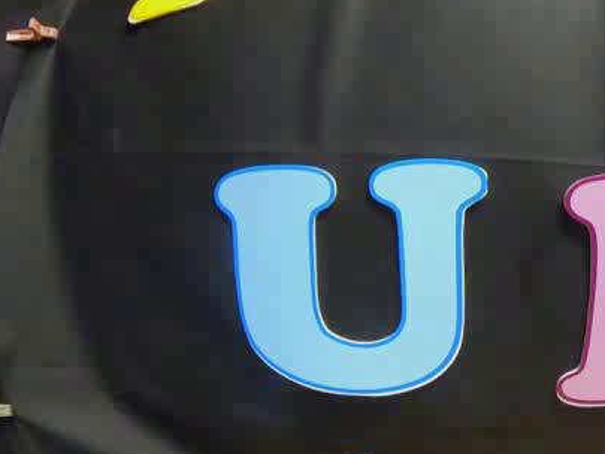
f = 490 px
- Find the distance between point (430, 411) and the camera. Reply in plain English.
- Relative to the camera, point (430, 411) sits at a depth of 21.2in.
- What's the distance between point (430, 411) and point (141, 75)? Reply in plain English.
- The segment joining point (430, 411) and point (141, 75) has a length of 27.2in.
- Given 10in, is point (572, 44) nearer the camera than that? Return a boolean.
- false
